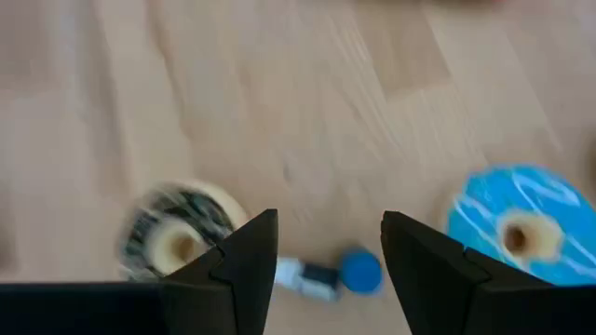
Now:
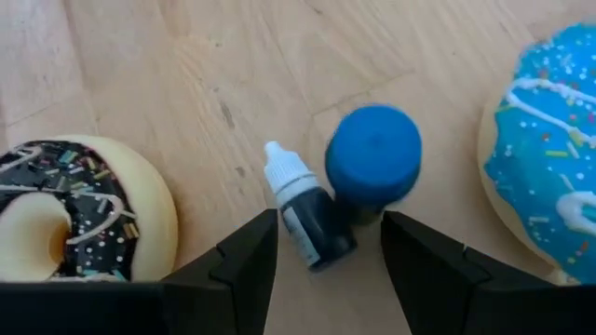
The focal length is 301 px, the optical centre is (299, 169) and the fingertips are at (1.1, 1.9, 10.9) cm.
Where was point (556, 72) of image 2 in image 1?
[482, 198]
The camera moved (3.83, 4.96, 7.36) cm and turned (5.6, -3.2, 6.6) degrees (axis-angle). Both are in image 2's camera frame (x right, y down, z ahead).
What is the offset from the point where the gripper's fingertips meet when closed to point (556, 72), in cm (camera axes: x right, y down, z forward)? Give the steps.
Same point in image 1: (482, 198)
Lens distortion: small
Without the rotation = (482, 198) rotated by (-5.6, 3.2, -6.6) degrees = (512, 206)
Parallax in y = 206 − 72 = 134 px
Pixels from centre = 206 − 169 = 37 px
Depth = (focal length × move down − pixels from centre × move ahead) / parallax = (301 × 4.96 − 37 × 7.36) / 134 = (1492.96 − 272.32) / 134 = 1220.64 / 134 = 9.1 cm
Right of the camera = (x − centre x) × depth / focal length = (556 − 299) × 9.1 / 301 = 7.8 cm
Down from the camera = (y − centre y) × depth / focal length = (72 − 169) × 9.1 / 301 = -2.9 cm
Offset = (right, down, depth) − fingertips = (7.8, -2.9, 9.1) − (1.1, 1.9, 10.9) = (6.7, -4.8, -1.8) cm
Would the fingertips close on that exact spot? no
